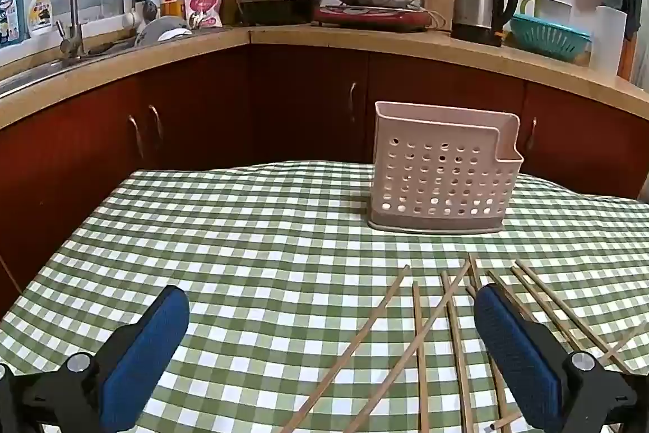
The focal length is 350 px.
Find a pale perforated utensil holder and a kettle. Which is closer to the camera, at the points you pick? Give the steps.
Pale perforated utensil holder: pixel (449, 165), depth ≈ 37.0 cm
Kettle: pixel (483, 13), depth ≈ 76.0 cm
Comparison: 37.0 < 76.0
Closer: pale perforated utensil holder
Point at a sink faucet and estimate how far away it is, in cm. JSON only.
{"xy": [72, 44], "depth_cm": 73.2}
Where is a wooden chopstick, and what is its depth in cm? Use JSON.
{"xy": [324, 383], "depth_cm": 24.4}
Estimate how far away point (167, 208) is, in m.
0.45
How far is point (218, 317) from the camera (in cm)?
29.7
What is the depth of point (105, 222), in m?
0.41
